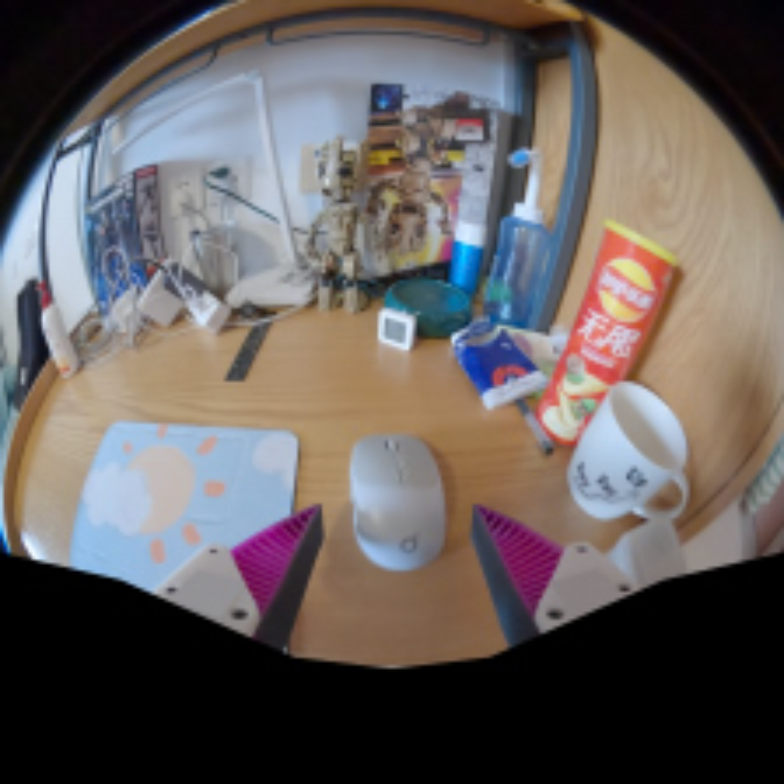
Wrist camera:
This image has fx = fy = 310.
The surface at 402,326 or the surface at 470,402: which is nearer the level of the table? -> The surface at 470,402
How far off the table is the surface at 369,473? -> 1.4in
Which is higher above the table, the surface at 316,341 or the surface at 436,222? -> The surface at 436,222
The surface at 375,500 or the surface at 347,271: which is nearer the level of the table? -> The surface at 375,500
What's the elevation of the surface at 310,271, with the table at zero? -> 1.7in
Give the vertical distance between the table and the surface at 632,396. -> 3.1in
